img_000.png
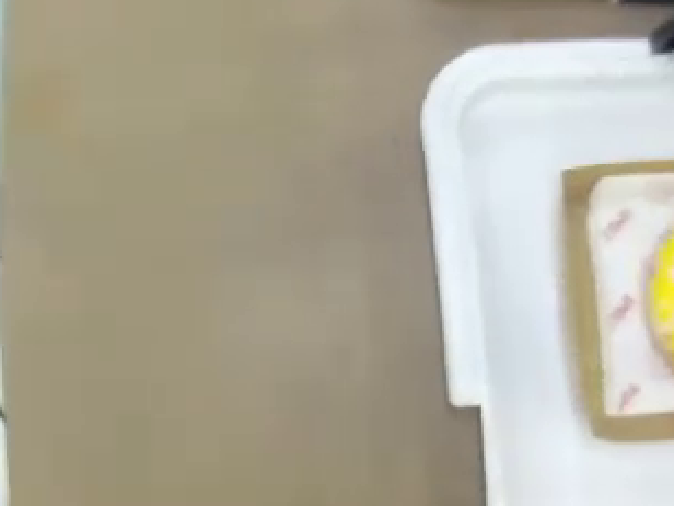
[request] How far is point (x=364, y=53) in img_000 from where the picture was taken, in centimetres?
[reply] 43.1 cm
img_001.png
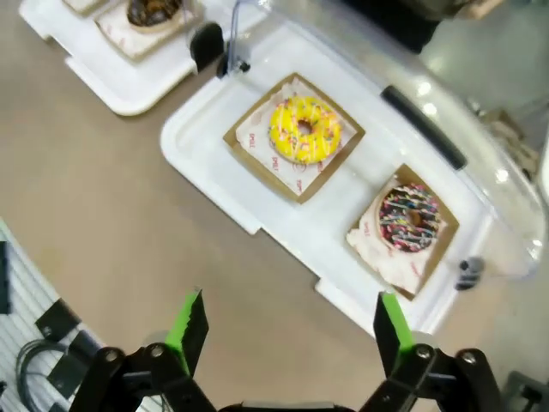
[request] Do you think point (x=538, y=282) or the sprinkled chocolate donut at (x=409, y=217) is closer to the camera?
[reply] the sprinkled chocolate donut at (x=409, y=217)
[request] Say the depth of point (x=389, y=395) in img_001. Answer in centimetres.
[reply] 6.9 cm
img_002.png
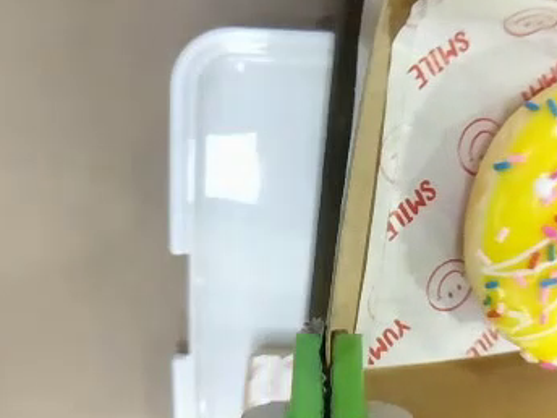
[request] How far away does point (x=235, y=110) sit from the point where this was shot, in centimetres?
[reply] 45.8 cm
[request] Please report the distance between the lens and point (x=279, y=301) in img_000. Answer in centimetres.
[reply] 40.7 cm
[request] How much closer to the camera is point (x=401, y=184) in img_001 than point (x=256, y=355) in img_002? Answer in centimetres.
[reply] 10.3 cm
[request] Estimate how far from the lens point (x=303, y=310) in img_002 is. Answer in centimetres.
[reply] 51.0 cm
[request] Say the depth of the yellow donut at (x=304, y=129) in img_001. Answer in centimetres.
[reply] 39.7 cm
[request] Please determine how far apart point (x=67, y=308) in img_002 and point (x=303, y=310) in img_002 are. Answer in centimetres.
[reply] 21.7 cm
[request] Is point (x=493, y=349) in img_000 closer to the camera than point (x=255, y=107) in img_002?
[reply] yes
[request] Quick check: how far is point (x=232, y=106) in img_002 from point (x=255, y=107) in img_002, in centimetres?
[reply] 1.8 cm
